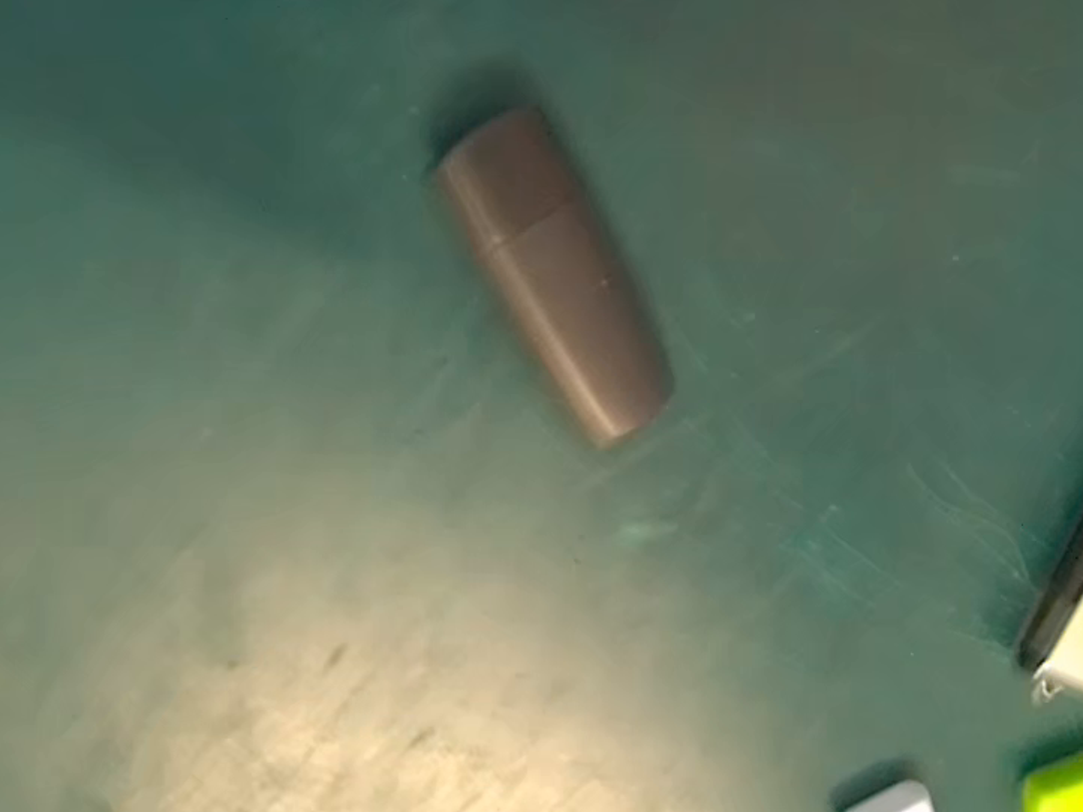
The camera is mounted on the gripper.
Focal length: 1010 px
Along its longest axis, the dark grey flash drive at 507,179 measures 2in.
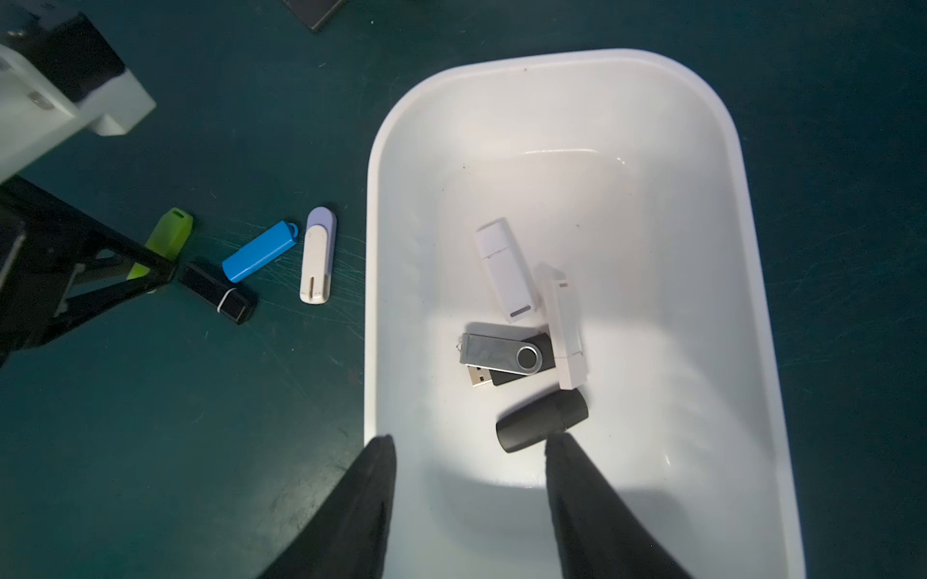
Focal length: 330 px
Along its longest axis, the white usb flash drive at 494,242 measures 2in.
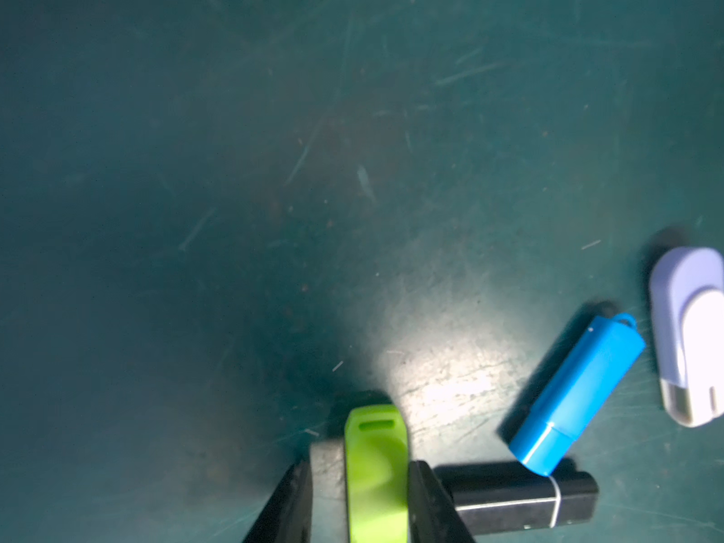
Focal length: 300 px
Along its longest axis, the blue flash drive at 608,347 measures 2in.
